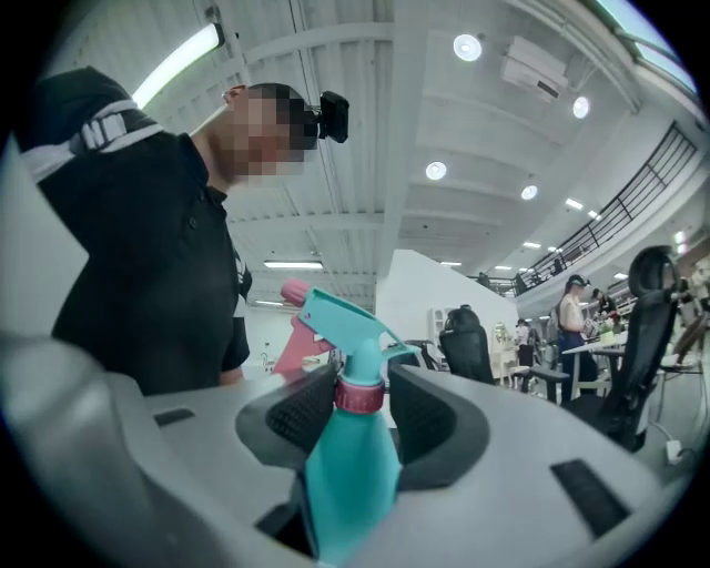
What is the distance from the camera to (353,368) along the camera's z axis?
91mm

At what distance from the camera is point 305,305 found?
0.375 feet

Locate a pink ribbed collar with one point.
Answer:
[357,396]

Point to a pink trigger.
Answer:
[302, 342]

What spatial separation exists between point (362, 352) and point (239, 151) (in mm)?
338

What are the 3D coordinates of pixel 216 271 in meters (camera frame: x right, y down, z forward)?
(-0.270, -0.019, 0.258)

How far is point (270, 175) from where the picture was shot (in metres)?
0.251

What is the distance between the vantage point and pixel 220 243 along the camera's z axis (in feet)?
0.907

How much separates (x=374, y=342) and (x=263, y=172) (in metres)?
0.324

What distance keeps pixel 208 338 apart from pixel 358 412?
0.968 feet

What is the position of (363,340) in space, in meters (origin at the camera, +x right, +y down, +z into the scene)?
(0.002, 0.037, 0.102)

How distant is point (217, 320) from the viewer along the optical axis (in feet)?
0.808

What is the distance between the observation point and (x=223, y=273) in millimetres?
280

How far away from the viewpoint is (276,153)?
219 mm

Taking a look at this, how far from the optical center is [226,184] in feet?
0.832
